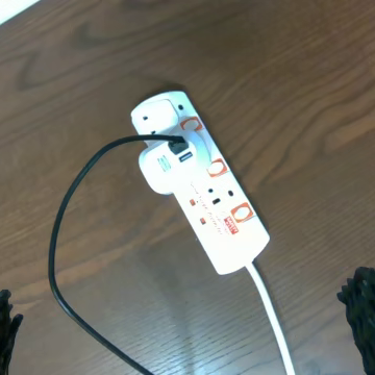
Measured against the claw, the socket near (228, 225) lies right.
The axial distance from the jaws to the socket near (228, 225) is 9.1 inches.
